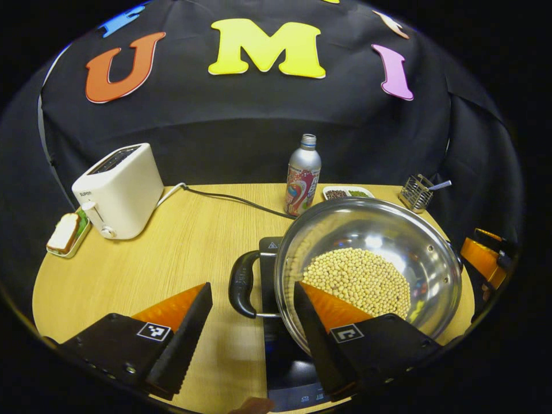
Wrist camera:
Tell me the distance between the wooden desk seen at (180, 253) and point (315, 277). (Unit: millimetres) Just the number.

229

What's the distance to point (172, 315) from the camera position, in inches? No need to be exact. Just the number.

3

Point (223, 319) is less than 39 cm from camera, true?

yes

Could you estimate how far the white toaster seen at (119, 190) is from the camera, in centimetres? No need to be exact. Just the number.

24

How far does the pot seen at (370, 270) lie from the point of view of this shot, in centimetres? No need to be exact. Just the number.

23

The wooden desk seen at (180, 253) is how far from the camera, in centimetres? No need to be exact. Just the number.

28

